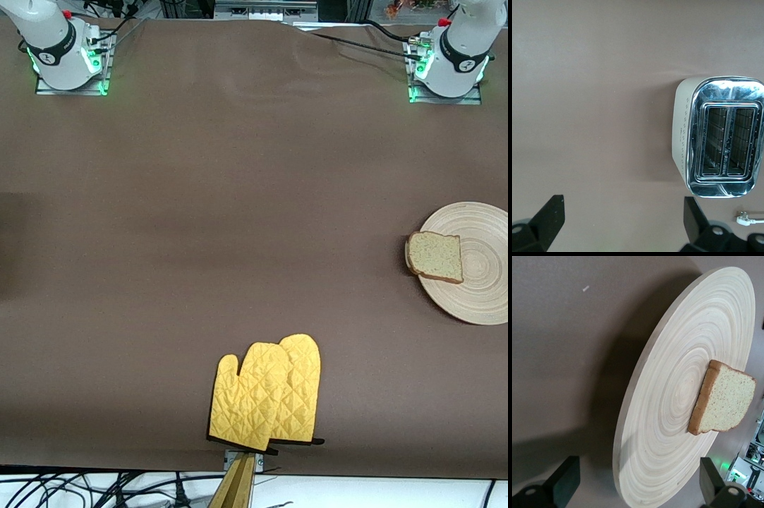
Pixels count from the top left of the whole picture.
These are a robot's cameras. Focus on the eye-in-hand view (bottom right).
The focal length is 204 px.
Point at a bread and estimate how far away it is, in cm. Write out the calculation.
Position in the image: (726, 398)
Opposite edges: (713, 430), (734, 369)
Apparent size = √((734 − 713)² + (430 − 369)²) = 65 px
Real size ≈ 10.6 cm
Depth = focal length × real size ÷ apparent size = 204 × 10.6 ÷ 65 = 33.3 cm
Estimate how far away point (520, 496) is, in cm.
10.0
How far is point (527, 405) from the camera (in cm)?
12.6
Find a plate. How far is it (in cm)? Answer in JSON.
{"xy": [665, 413], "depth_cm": 24.9}
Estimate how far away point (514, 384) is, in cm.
11.6
